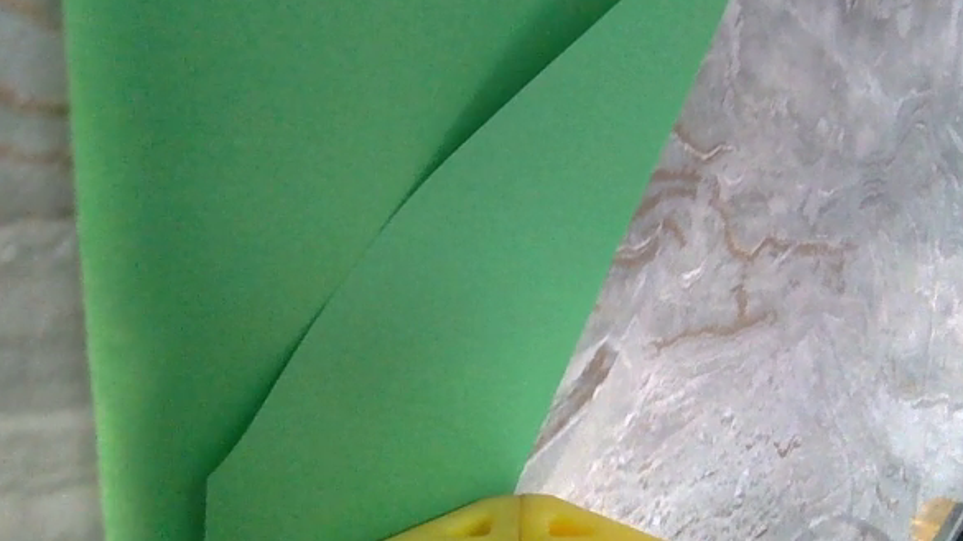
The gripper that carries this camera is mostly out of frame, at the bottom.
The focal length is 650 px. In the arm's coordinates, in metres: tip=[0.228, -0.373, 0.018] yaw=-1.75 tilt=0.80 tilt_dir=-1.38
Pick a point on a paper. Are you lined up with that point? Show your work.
Paper: pixel (283, 56)
Spot straight below the gripper: (504, 526)
Gap right in the picture ≈ -0.031 m
Gap up in the picture ≈ 0.063 m
Picture right, in the arm's axes = (cos(yaw), sin(yaw)) = (cos(-1.75), sin(-1.75)) = (-0.178, -0.984)
Picture up, in the arm's axes = (-sin(yaw), cos(yaw)) = (0.984, -0.178)
Move = gap right × picture right + gap up × picture up = -0.031 × (-0.178, -0.984) + 0.063 × (0.984, -0.178) = (0.068, 0.019) m
Goal = tip + move = (0.228, -0.373) + (0.068, 0.019) = (0.296, -0.354) m
Length of the move = √(0.068² + 0.019²) = 0.071 m
Lined up (within 0.02 m)? 0.071 ≥ 0.02, so no
